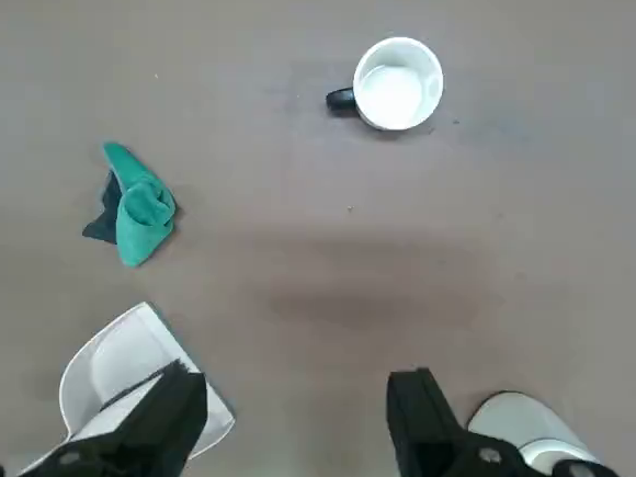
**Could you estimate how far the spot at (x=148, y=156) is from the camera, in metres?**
It's roughly 0.558 metres from the lens.

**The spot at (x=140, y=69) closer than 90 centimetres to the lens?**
yes

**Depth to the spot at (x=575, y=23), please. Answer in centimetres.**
50.7 centimetres, roughly.

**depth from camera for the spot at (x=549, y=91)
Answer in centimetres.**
52.3 centimetres or so.

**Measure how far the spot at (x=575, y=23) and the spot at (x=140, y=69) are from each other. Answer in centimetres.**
Roughly 53.7 centimetres in a straight line.

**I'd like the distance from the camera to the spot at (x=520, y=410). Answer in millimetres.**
That's 557 millimetres.

